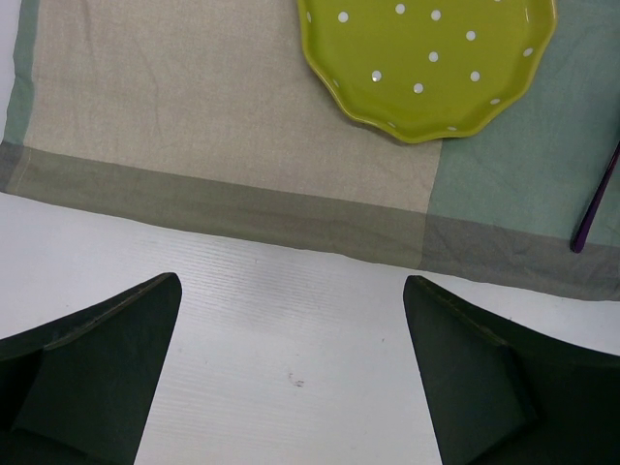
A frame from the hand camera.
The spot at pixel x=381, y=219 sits 12.3 inches from the camera.
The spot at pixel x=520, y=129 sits 12.2 inches from the camera.
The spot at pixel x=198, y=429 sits 13.5 inches from the camera.
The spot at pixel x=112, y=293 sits 12.4 inches from the camera.
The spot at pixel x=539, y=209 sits 12.7 inches from the camera.
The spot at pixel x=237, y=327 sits 12.9 inches from the camera.
